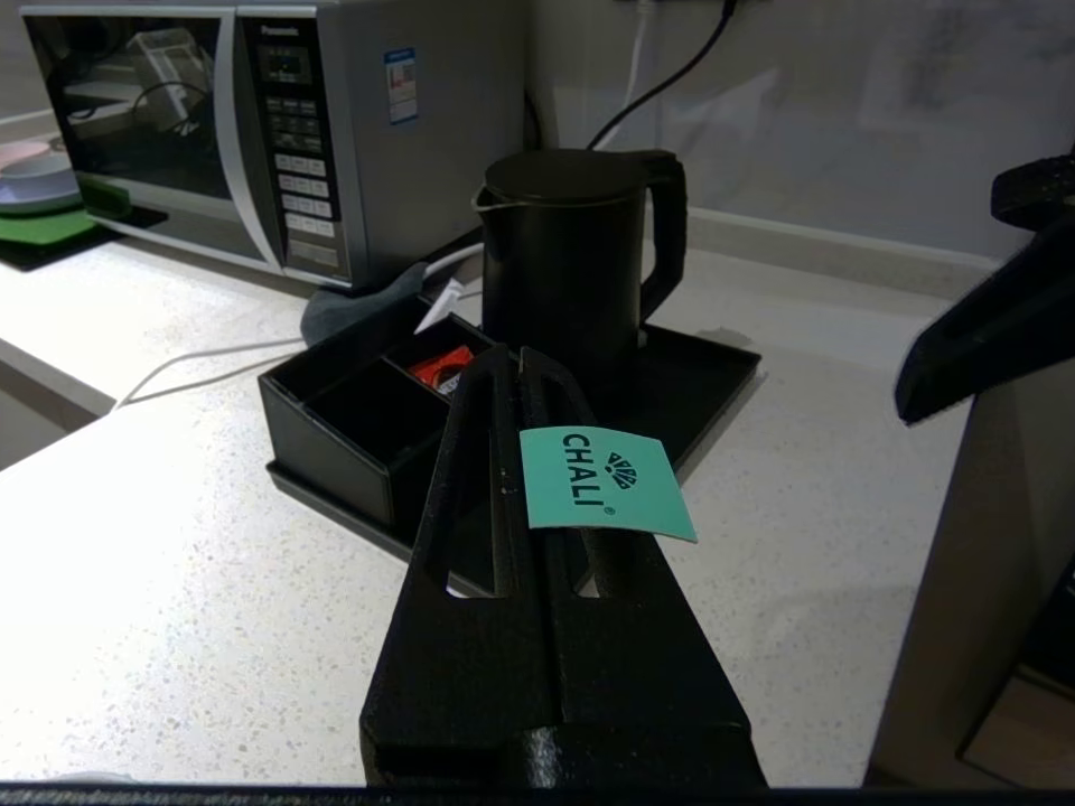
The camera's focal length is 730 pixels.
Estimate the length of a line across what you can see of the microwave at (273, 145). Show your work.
Physical size: about 54.1 cm
Opposite edges: (66, 145), (521, 145)
Size in pixels = 521 - 66 = 455 px
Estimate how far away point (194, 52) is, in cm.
67.3
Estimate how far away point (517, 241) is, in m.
0.504
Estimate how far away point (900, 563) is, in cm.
44.8
